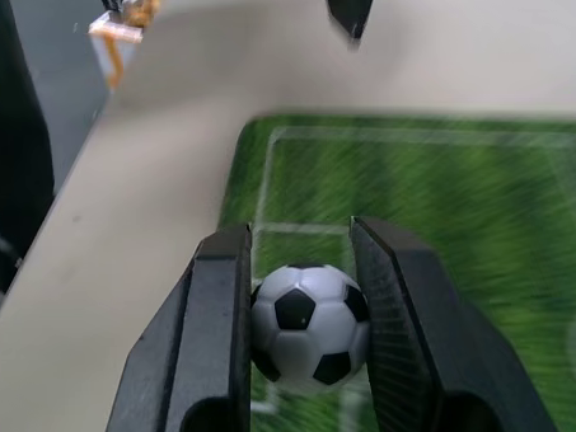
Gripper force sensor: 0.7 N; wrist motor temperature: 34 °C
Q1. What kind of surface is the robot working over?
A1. It is working over a pale tabletop.

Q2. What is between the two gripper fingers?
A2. A black and white toy soccer ball is between the gripper fingers.

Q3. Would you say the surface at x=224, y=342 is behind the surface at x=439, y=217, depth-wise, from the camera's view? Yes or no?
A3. No

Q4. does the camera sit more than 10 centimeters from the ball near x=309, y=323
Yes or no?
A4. No

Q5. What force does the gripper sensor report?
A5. The gripper force sensor reports 0.7 N.

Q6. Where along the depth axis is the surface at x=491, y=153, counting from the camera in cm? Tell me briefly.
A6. Close to 19.5 centimeters.

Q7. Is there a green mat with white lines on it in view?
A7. Yes, there is a green mat marked with white lines.

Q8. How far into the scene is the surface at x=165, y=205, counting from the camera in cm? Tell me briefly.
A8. About 19.3 centimeters.

